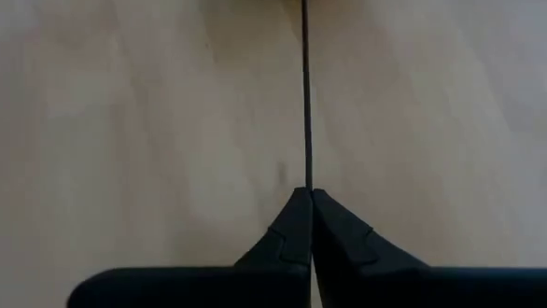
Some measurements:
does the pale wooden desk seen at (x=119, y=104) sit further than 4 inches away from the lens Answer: yes
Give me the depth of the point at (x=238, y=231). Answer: About 5.2 inches.
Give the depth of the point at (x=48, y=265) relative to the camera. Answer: 5.2 inches.
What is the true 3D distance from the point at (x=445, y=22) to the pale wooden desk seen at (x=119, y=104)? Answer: Around 6.4 inches, point to point.
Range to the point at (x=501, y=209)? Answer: Approximately 5.1 inches.
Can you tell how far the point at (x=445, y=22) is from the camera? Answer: 5.7 inches from the camera.
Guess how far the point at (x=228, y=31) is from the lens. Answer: Looks like 5.8 inches.
